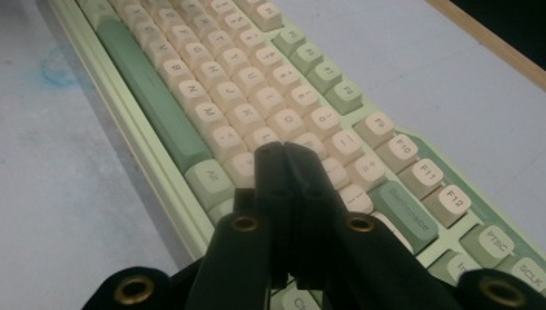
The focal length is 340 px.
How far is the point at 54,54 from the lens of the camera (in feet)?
0.700

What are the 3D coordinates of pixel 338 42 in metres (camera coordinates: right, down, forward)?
(0.059, -0.103, 0.312)

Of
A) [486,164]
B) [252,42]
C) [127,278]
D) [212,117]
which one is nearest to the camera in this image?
[127,278]

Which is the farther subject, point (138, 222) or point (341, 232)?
point (138, 222)

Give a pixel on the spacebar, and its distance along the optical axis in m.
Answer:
[148, 93], 0.179 m

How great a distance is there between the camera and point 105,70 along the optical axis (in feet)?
0.625

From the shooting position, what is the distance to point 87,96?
20.1 cm

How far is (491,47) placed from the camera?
0.432 m

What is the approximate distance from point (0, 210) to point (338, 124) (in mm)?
176

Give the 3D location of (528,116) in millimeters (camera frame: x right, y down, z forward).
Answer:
(235, -35, 321)

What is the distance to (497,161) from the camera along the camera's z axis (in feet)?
0.890

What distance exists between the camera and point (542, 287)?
160 mm

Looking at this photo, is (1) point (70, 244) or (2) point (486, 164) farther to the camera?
(2) point (486, 164)

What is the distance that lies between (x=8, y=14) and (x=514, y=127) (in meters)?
0.411

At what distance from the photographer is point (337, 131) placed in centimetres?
19.3

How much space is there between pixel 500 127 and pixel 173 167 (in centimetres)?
28.2

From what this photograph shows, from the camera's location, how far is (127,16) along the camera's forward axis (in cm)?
21.1
